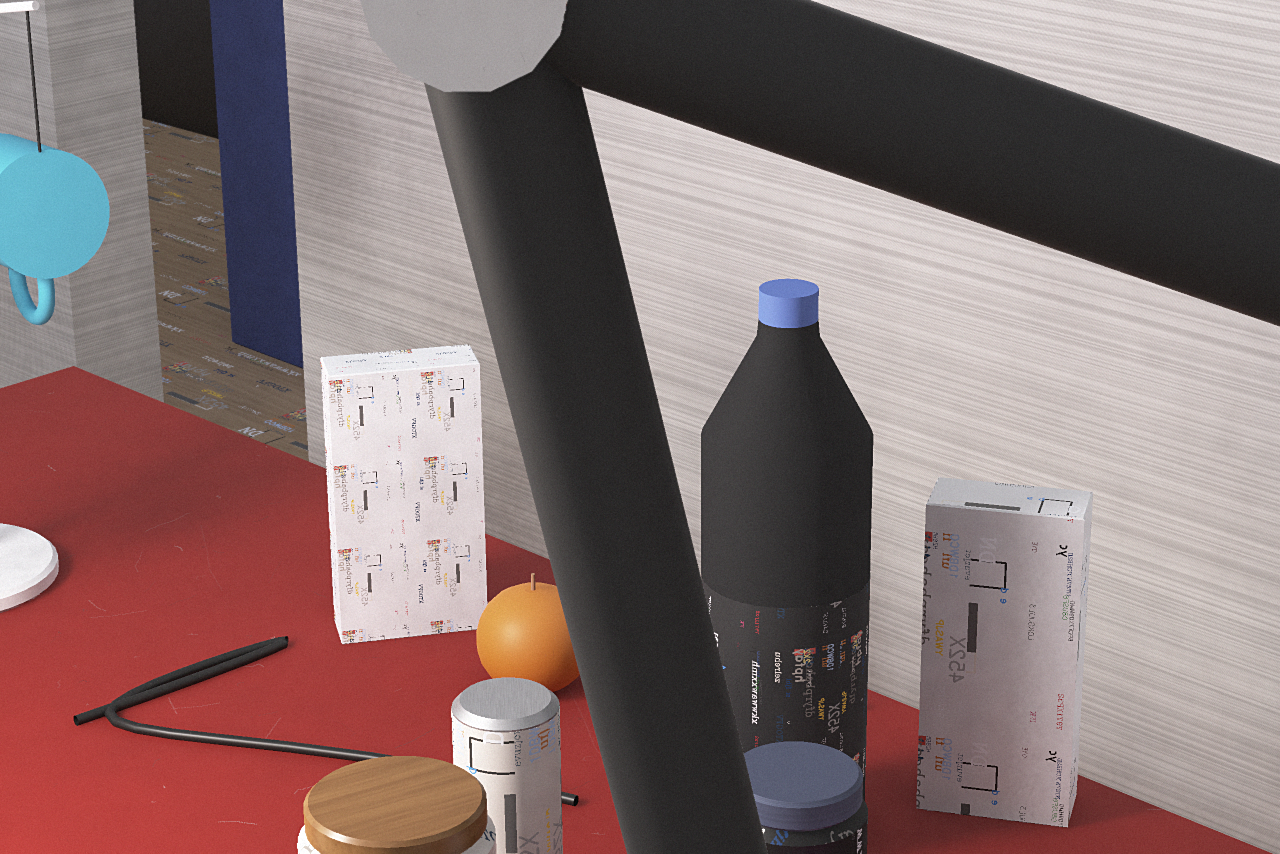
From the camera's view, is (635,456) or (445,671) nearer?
(635,456)

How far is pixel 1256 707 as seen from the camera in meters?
1.770

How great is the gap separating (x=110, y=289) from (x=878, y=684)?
159.0 cm

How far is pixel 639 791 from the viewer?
99.5cm

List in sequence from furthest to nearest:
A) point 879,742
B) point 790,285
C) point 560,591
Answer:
point 879,742, point 790,285, point 560,591

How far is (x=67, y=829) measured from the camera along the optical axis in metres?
1.522

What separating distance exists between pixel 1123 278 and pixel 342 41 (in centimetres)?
75.7

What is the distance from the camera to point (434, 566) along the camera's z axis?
1.727 meters

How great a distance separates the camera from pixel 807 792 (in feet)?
4.125

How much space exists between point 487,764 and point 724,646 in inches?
6.01

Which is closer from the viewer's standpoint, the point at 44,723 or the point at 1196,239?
the point at 1196,239

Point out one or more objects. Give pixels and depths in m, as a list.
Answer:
- box (1003, 650): 1.486 m

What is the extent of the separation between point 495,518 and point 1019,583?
85.4 cm

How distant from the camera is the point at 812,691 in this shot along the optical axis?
4.703 feet

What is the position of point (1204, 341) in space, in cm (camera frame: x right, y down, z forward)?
(34.8, -5.3, 172.1)

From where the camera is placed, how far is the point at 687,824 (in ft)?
3.267

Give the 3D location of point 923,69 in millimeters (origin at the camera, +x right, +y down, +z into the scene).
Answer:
(92, -116, 903)

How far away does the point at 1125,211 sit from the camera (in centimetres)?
90.9
